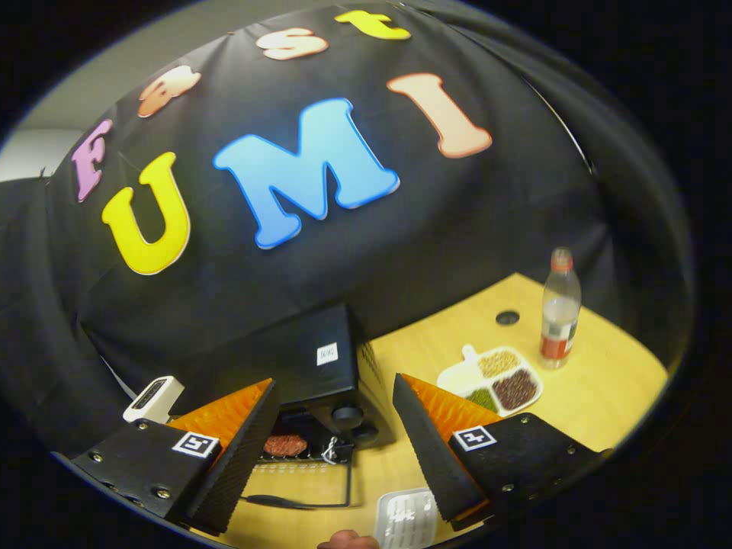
Where along the depth axis is the oven located at x=309, y=358, counting from the camera?
0.313 metres
Estimate how far from the lens point x=468, y=199 is.
0.512 metres
Distance from point x=379, y=313 to point x=290, y=412?
0.361 metres
Which is further into the scene, point x=215, y=335 or point x=290, y=412?
point x=215, y=335
camera to point x=469, y=163 distance pls
0.487 metres
How distant is point x=469, y=163 from the oven located at x=309, y=358?
0.567 metres
